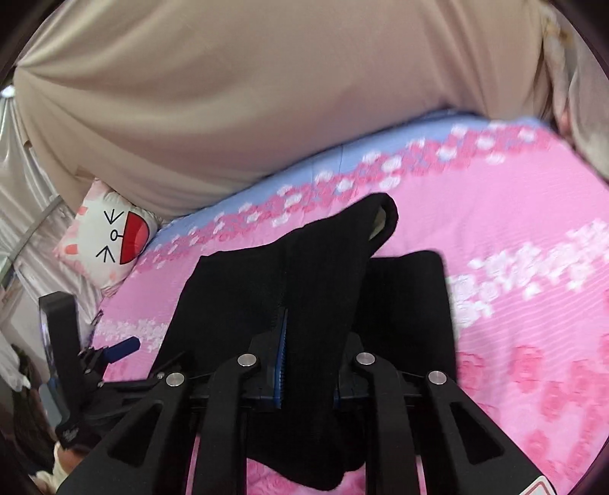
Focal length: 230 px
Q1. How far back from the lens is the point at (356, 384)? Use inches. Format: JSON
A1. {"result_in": 2.8}

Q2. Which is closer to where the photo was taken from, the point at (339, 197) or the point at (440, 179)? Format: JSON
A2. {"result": "point at (440, 179)"}

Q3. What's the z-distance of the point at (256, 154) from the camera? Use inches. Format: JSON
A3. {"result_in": 18.2}

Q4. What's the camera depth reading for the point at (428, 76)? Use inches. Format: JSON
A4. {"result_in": 11.4}

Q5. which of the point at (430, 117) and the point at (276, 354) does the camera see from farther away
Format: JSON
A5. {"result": "point at (430, 117)"}

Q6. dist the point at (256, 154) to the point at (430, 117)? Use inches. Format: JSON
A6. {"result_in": 15.2}

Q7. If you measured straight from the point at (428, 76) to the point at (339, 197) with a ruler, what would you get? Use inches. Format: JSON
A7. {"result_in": 11.6}

